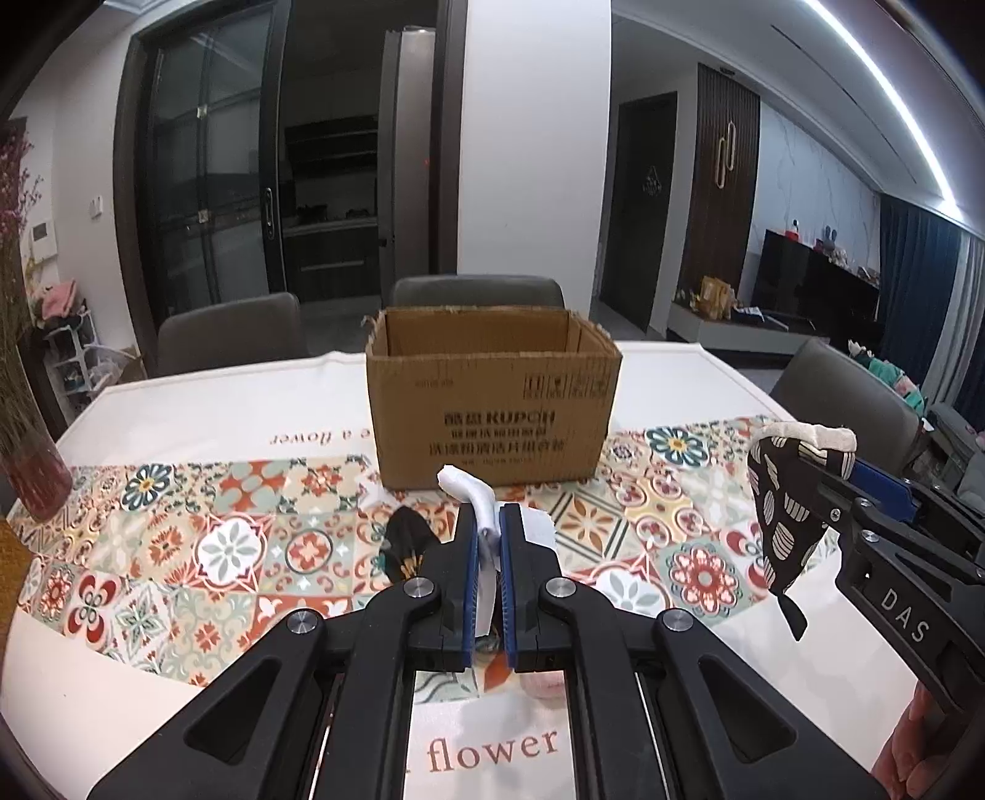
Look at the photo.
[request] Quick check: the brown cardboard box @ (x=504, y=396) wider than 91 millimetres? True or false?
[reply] True.
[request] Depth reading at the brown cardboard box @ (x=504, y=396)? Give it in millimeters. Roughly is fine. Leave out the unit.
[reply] 334
